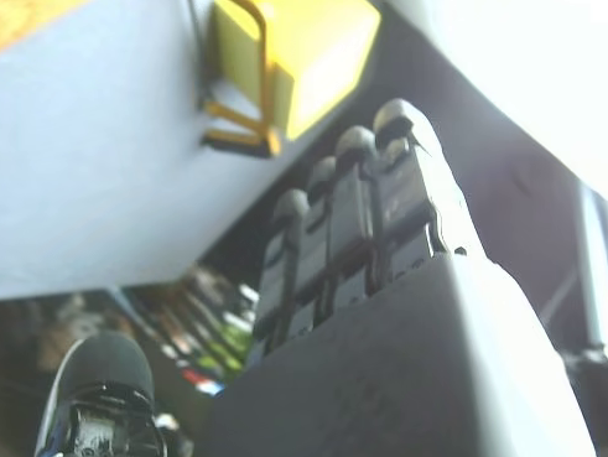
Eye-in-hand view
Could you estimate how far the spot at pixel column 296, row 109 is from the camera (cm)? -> 37.2 cm
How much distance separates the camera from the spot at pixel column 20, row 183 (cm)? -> 33.2 cm
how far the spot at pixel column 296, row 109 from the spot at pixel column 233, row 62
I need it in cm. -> 7.9 cm
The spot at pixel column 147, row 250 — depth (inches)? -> 24.8 in
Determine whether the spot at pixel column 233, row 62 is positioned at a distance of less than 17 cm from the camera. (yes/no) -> no
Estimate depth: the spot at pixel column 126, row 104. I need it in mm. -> 362 mm
